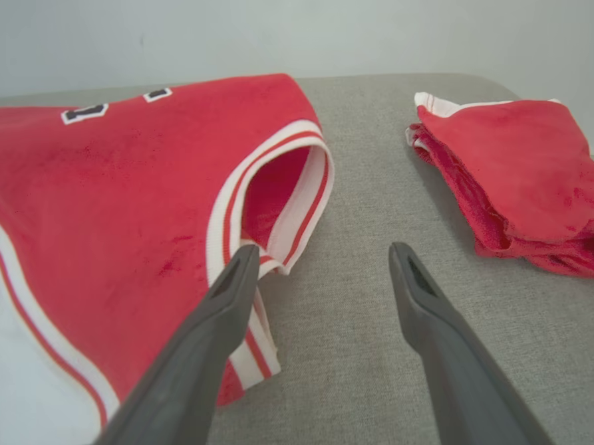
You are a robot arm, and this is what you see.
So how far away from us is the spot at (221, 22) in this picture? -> 48.5 cm
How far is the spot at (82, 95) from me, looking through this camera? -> 37.2 cm
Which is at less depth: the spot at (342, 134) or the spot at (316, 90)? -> the spot at (342, 134)
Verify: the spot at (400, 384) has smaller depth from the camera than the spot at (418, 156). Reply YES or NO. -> YES
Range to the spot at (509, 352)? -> 16.7 cm
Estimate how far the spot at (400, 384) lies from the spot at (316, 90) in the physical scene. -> 30.4 cm
